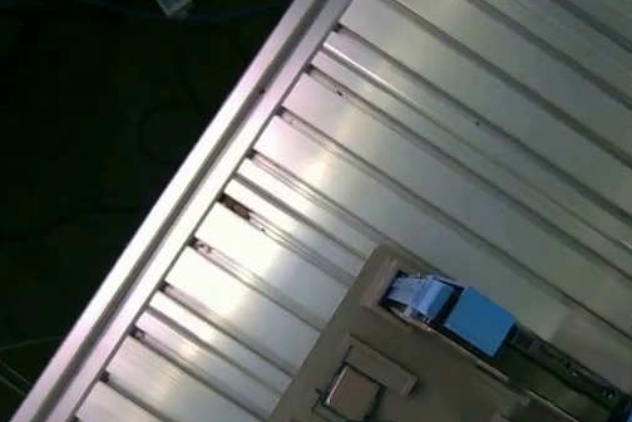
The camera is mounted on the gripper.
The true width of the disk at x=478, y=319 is 0.027 m.
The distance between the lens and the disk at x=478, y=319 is 0.219 m.
